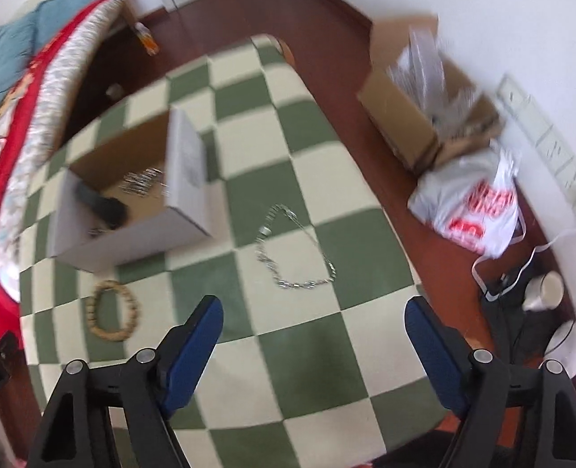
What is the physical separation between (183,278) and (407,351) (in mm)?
213

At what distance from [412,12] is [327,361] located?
102.0 cm

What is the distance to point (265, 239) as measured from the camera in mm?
251

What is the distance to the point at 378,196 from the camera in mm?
716

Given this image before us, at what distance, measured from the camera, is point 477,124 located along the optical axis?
0.517 meters

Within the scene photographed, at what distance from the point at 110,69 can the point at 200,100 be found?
167.9cm

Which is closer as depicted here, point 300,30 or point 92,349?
point 92,349

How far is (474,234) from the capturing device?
0.533 metres

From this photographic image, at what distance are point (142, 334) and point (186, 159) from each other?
0.586 ft

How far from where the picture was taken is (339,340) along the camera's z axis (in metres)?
0.212

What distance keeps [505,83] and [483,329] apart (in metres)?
0.645

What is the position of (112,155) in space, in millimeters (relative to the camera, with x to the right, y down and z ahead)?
(-209, -89, 266)

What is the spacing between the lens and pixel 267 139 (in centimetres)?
28.7

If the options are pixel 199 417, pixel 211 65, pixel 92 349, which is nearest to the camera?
pixel 199 417

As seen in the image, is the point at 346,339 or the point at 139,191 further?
the point at 139,191

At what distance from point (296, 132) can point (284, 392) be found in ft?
0.839

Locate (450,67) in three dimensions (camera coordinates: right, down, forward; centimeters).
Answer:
(46.2, -48.9, 58.9)

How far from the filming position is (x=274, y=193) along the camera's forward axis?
0.866 feet

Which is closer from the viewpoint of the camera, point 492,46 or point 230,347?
point 230,347

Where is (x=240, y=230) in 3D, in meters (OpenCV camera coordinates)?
(-0.045, -0.003, 0.258)

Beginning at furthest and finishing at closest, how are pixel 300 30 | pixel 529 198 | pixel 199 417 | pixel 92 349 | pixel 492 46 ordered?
pixel 300 30, pixel 529 198, pixel 492 46, pixel 92 349, pixel 199 417

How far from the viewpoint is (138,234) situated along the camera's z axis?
0.219 meters

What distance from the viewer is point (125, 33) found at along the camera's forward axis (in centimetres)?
144.9
